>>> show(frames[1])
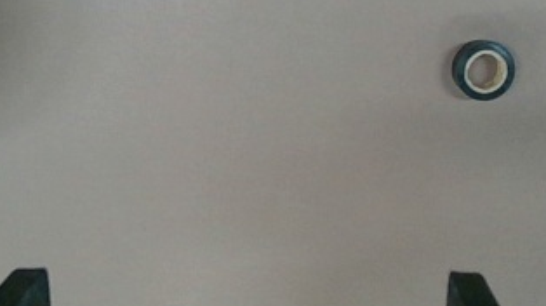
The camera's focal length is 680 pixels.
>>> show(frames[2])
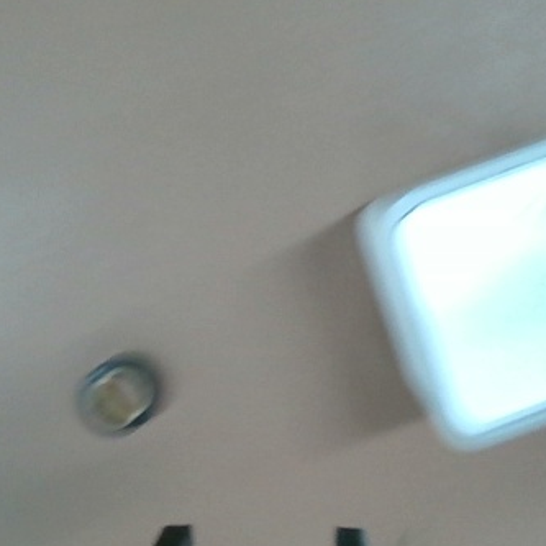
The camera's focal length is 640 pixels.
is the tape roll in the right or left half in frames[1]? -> right
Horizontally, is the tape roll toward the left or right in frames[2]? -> left
